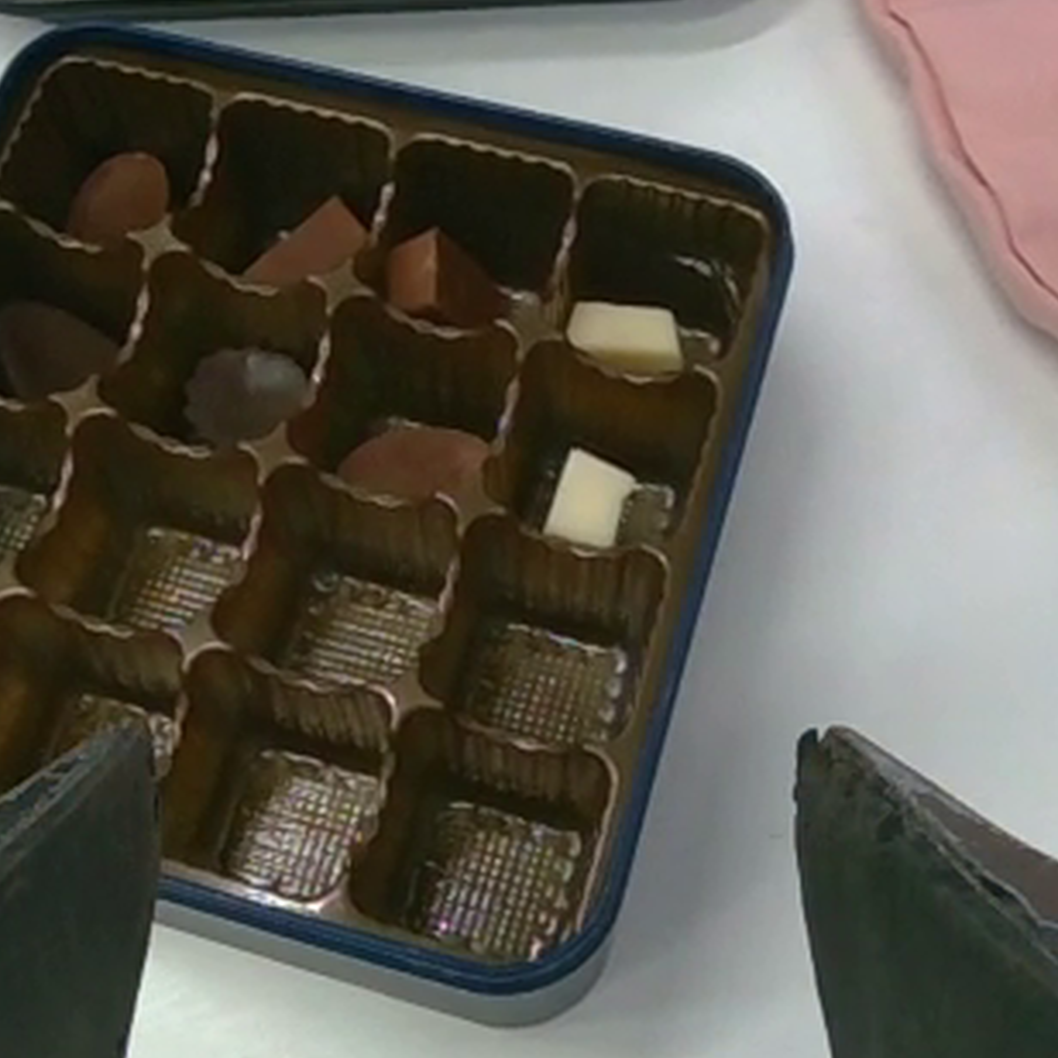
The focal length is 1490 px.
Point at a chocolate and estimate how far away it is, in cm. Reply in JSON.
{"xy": [245, 393], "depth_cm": 34.3}
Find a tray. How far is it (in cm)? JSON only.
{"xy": [36, 575], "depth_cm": 30.8}
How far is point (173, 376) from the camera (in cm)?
33.9
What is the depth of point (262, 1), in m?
0.39
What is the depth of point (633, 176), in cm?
32.8
